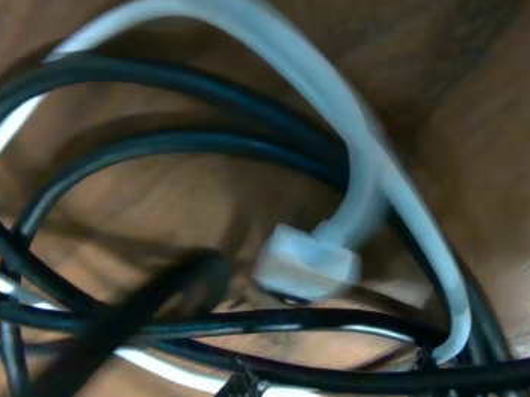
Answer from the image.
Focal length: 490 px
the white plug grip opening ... 18 millimeters.
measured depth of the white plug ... 89 millimeters.
